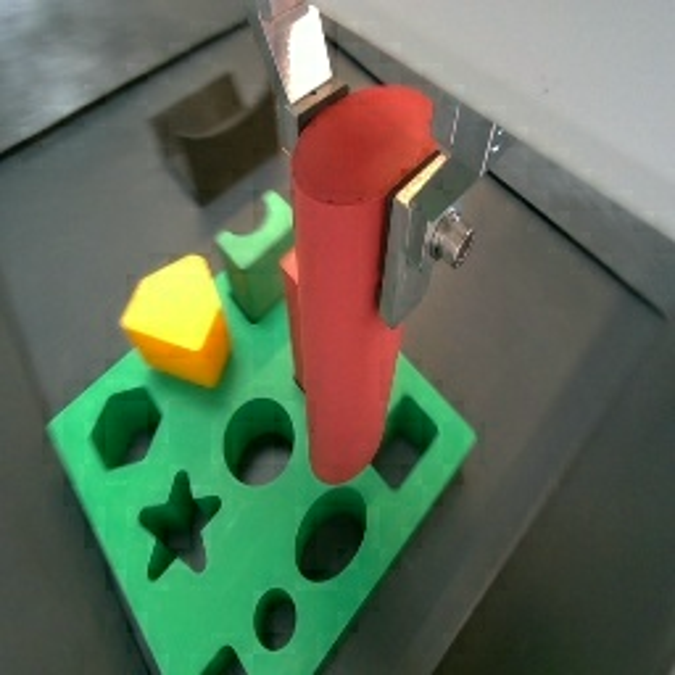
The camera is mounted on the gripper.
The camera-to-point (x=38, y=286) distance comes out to four hundred thirty-three millimetres.
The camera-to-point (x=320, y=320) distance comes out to one hundred fifty-five millimetres.
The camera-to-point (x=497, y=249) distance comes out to four hundred forty-eight millimetres.
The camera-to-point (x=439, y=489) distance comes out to two hundred eighty-nine millimetres.
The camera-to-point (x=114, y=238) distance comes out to four hundred sixty-one millimetres.
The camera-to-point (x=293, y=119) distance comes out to one hundred thirty-one millimetres.
